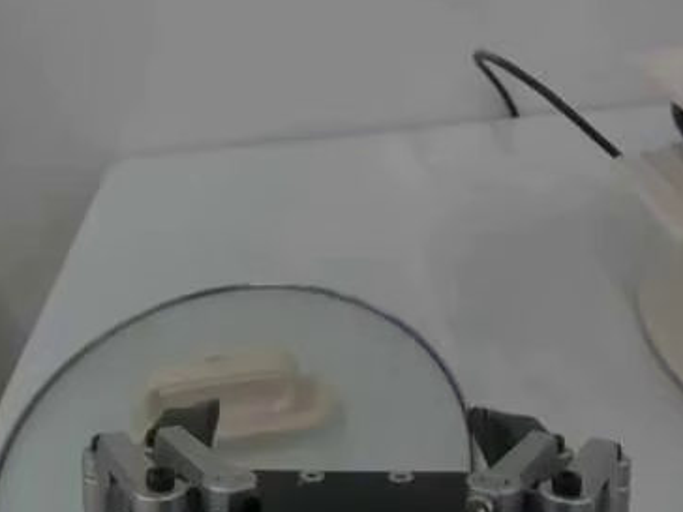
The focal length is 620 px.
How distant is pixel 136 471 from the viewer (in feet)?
0.508

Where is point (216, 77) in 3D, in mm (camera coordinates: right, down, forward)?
(-124, -176, 609)

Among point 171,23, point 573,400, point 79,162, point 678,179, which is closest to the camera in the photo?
point 678,179

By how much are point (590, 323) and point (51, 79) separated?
0.522 m

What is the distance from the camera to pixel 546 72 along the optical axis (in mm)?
657

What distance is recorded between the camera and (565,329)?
41.2 centimetres

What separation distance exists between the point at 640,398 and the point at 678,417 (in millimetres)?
21

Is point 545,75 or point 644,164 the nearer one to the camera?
point 644,164

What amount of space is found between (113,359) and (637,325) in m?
0.347

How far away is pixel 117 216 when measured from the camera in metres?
0.556

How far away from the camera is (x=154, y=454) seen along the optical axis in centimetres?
17.0

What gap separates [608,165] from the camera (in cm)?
57.5

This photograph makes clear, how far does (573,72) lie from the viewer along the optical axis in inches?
26.02

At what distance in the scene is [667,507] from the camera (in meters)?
0.307

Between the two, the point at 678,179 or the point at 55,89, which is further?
the point at 55,89

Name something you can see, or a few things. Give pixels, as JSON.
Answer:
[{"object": "lid", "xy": [256, 342]}]

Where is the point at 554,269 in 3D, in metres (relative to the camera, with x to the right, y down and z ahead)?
(0.156, 0.010, 0.463)

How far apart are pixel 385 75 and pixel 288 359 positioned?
39.1cm
